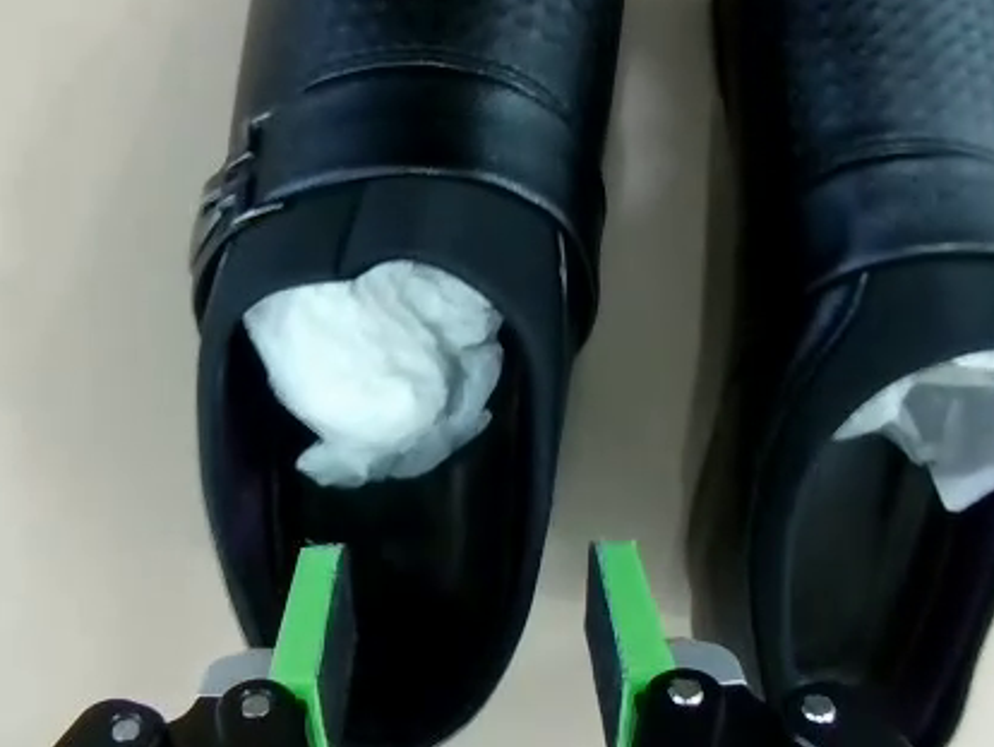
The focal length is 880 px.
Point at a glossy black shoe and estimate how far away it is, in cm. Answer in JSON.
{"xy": [440, 3], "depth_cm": 15.3}
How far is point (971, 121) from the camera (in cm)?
14.9
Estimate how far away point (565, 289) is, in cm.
15.0
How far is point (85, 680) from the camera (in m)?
0.272
